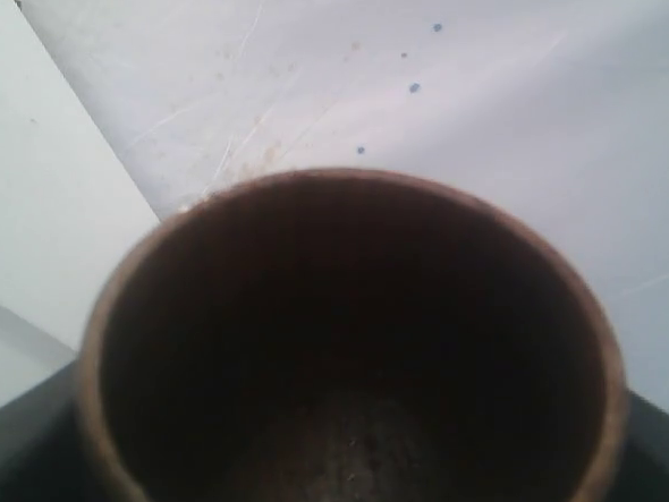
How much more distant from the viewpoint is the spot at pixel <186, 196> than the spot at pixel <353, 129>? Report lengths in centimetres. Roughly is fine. about 11cm
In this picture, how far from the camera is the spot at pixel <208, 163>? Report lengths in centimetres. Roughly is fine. about 69cm
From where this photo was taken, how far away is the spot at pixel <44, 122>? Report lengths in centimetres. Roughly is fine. about 68cm
